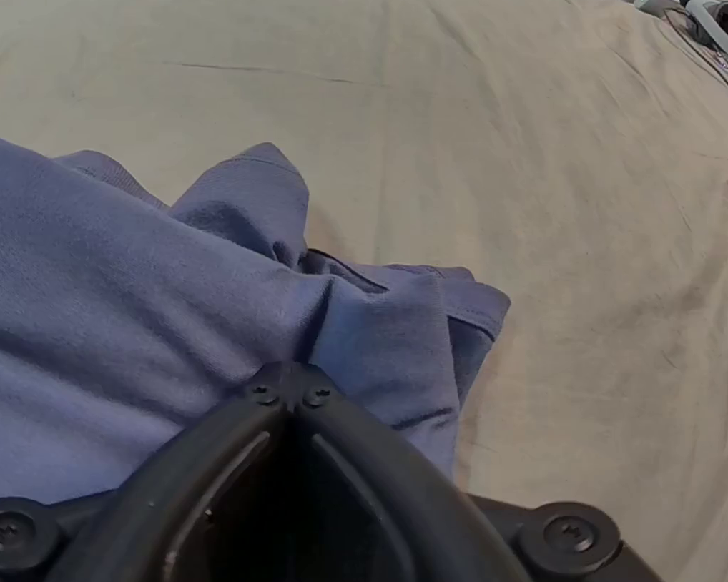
Prompt: What's the depth to pixel (x=552, y=295)?
1. 7.9 centimetres
2. 16.7 centimetres
Response: 2. 16.7 centimetres

Prompt: Please tell me the depth of pixel (x=341, y=82) as seen from the camera.
1. 23.5 centimetres
2. 11.6 centimetres
Response: 1. 23.5 centimetres

Prompt: Quick one: depth of pixel (x=216, y=121)?
1. 20.0 centimetres
2. 33.7 centimetres
3. 11.9 centimetres
Response: 1. 20.0 centimetres

Prompt: Report the depth value at pixel (x=602, y=431).
1. 13.8 centimetres
2. 21.0 centimetres
Response: 1. 13.8 centimetres

Prompt: What's the spatial distance between pixel (x=341, y=82) and pixel (x=552, y=295)?
1. 17.9 centimetres
2. 9.2 centimetres
Response: 1. 17.9 centimetres

Prompt: Find the distance between pixel (x=3, y=367) and the camera.
1. 11.9 centimetres
2. 8.5 centimetres
Response: 2. 8.5 centimetres

Prompt: Tell me whether pixel (x=432, y=506) is closer to the camera than pixel (x=503, y=346).
1. Yes
2. No
Response: 1. Yes

